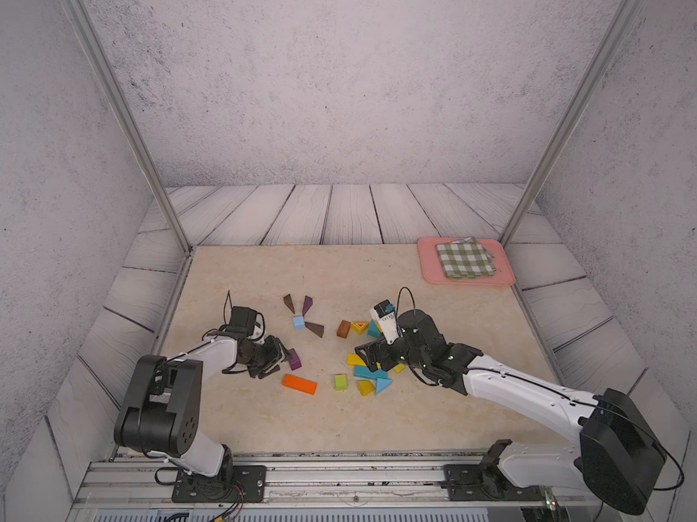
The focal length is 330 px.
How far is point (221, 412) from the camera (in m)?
0.85
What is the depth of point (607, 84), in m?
0.80
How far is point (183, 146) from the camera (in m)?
0.98
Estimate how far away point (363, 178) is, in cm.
107.0
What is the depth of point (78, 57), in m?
0.75
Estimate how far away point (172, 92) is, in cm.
86.5
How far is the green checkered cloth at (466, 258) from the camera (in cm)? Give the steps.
Endpoints: (440, 261), (492, 254)
Physical span ≈ 19.1 cm
Apparent span = √((492 - 440)² + (261 - 254)²) = 52 px
Distance = focal length · physical span / apparent span = 330 · 19.1 / 52 = 121.2 cm
